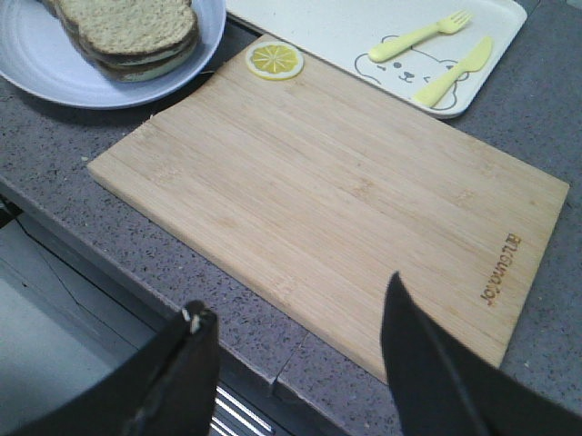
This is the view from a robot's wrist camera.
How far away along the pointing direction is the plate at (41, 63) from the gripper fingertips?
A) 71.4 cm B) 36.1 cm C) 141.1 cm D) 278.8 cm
B
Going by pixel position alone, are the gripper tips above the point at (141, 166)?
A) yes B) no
B
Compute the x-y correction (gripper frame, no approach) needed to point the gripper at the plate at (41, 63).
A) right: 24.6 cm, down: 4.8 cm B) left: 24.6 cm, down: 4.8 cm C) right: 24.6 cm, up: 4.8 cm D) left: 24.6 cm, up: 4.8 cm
D
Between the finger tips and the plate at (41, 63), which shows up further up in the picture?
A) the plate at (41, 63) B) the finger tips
A
